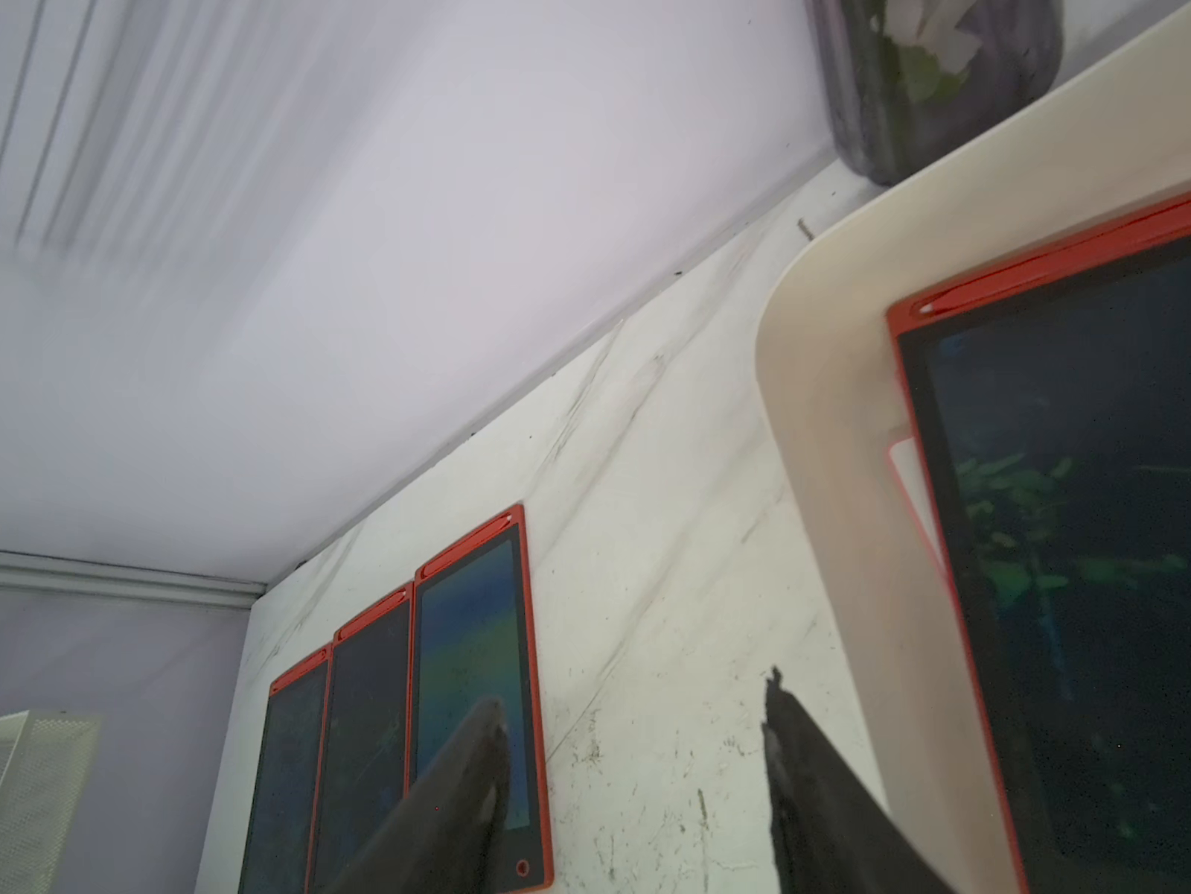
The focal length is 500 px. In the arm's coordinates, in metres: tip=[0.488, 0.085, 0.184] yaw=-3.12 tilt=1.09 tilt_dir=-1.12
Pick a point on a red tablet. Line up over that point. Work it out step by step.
Red tablet: pixel (1160, 541)
Spot straight below the gripper: (862, 722)
Offset right in the picture: about 0.102 m
Offset up in the picture: about 0.049 m
Picture right, in the arm's axes = (cos(yaw), sin(yaw)) = (cos(-3.12), sin(-3.12)) = (-1.000, -0.022)
Picture up, in the arm's axes = (-sin(yaw), cos(yaw)) = (0.022, -1.000)
Move = offset right * picture right + offset up * picture up = 0.102 * (-1.000, -0.022) + 0.049 * (0.022, -1.000) = (-0.101, -0.051) m
Target = tip + move = (0.488, 0.085) + (-0.101, -0.051) = (0.387, 0.034) m
Length of the move = sqrt((-0.101)^2 + (-0.051)^2) = 0.113 m
Lined up before the move (within 0.02 m)? 0.113 >= 0.02, so no
